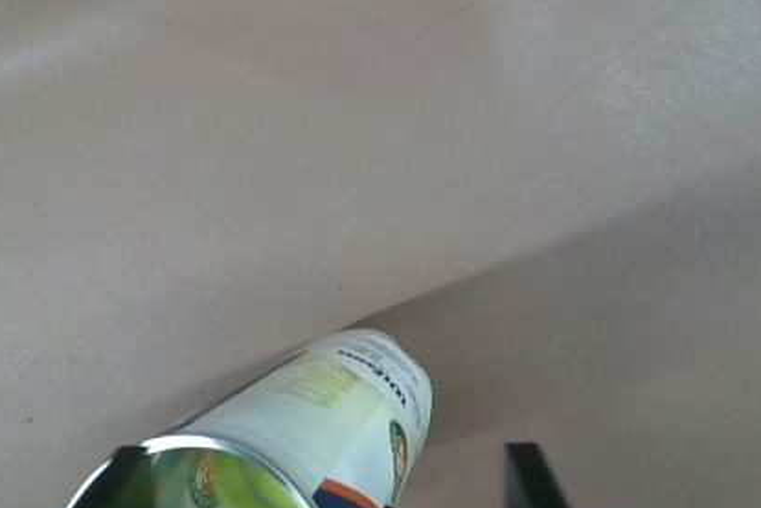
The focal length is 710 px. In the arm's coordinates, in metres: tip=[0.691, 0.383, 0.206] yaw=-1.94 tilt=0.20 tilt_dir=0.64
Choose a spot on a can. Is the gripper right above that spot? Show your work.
Can: at (328, 407)
Going straight down, the gripper lands at: (420, 317)
Error right in the picture: about -0.014 m
Error up in the picture: about -0.003 m
Picture right, in the arm's axes = (cos(yaw), sin(yaw)) = (cos(-1.94), sin(-1.94)) = (-0.361, -0.933)
Picture up, in the arm's axes = (-sin(yaw), cos(yaw)) = (0.933, -0.361)
Move = error right * picture right + error up * picture up = -0.014 * (-0.361, -0.933) + (-0.003) * (0.933, -0.361) = (0.002, 0.014) m
Target = tip + move = (0.691, 0.383) + (0.002, 0.014) = (0.693, 0.397) m
Length of the move = sqrt(0.002^2 + 0.014^2) = 0.014 m
Lined up (within 0.02 m)? 0.014 < 0.02, so yes
